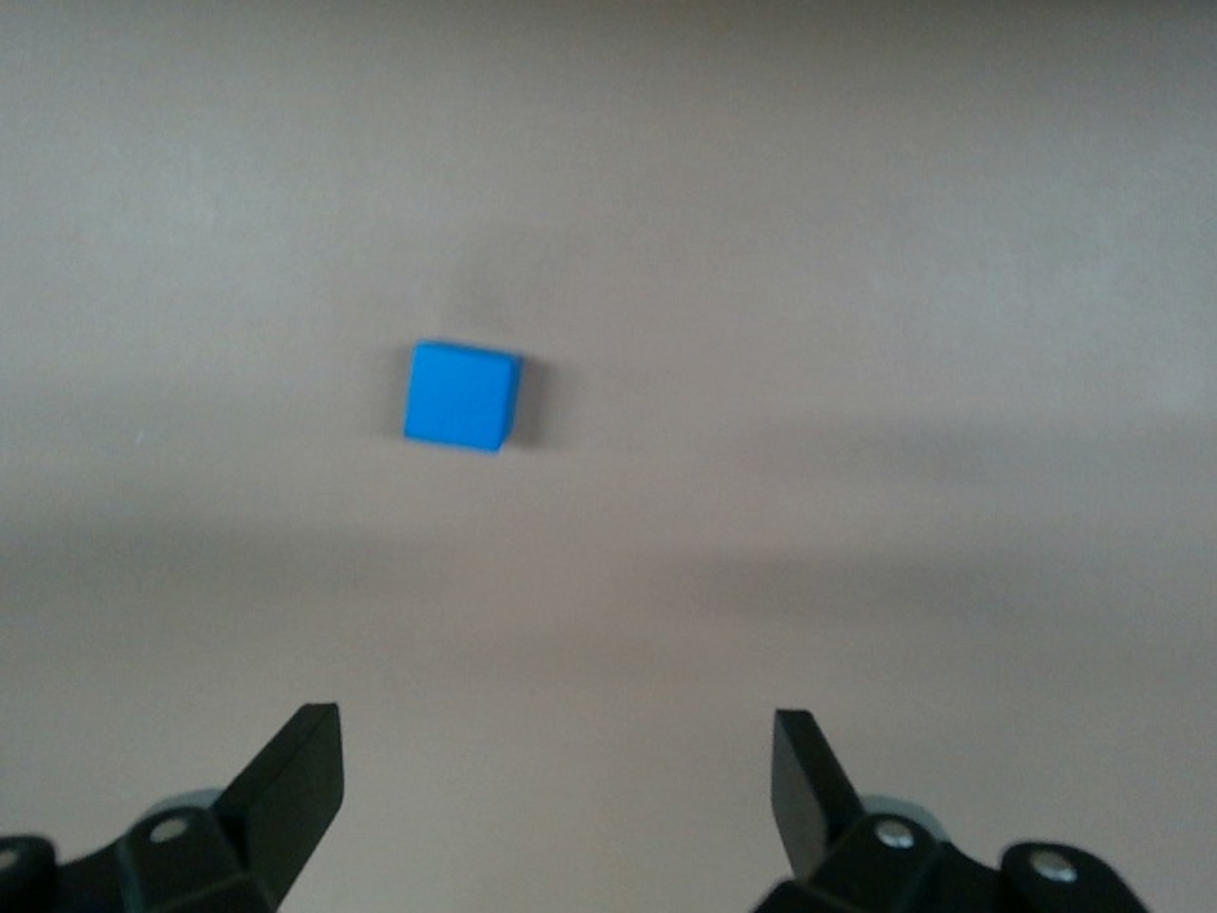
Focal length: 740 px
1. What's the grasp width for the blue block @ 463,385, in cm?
5.1 cm.
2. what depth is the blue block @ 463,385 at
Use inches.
14.3 in.
